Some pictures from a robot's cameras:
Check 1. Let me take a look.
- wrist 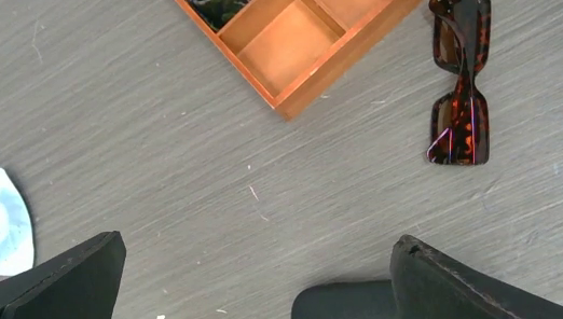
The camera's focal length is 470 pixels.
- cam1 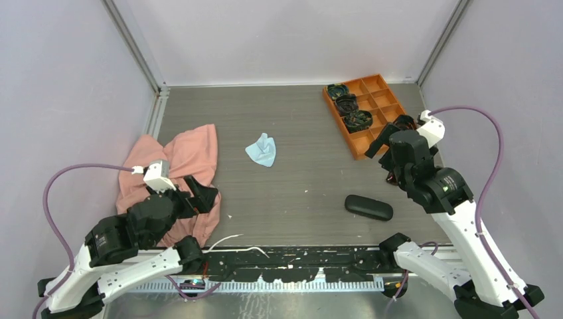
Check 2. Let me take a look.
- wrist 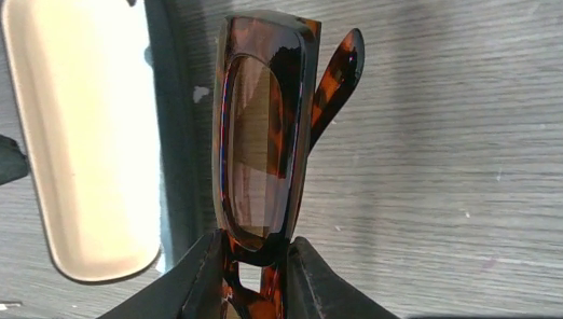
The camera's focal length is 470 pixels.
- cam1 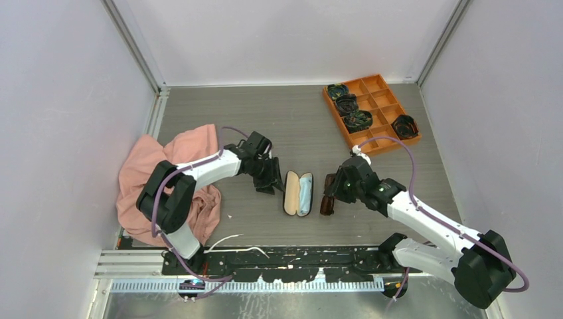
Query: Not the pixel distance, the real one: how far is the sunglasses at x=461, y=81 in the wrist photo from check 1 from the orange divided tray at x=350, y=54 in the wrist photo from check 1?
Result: ~94 mm.
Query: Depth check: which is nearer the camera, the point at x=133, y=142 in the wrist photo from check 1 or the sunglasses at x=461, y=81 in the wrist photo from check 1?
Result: The sunglasses at x=461, y=81 in the wrist photo from check 1.
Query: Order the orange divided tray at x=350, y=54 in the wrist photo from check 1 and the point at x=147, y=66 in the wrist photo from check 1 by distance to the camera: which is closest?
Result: The orange divided tray at x=350, y=54 in the wrist photo from check 1.
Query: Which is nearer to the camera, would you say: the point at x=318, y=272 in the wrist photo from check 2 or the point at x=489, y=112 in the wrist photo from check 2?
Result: The point at x=318, y=272 in the wrist photo from check 2.
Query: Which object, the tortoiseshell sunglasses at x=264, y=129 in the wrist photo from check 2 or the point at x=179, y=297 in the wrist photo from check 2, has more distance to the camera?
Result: The tortoiseshell sunglasses at x=264, y=129 in the wrist photo from check 2.
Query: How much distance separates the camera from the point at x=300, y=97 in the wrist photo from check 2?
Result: ~113 mm.
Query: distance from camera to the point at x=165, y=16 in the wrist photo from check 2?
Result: ~197 mm.
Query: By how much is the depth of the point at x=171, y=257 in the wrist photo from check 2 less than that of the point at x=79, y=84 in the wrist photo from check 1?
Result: 293 mm.
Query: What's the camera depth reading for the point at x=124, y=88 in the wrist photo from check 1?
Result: ~494 mm.
